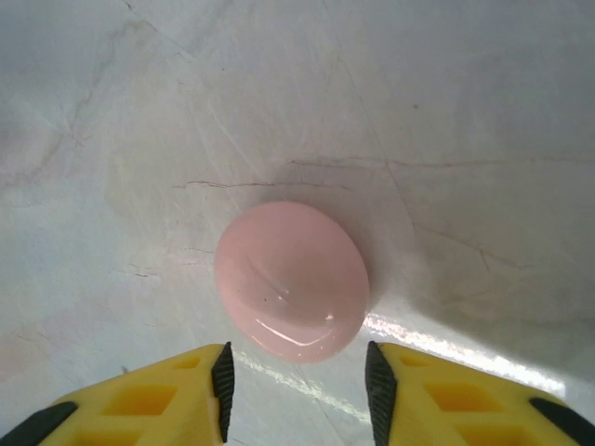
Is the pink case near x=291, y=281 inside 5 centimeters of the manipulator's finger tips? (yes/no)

yes

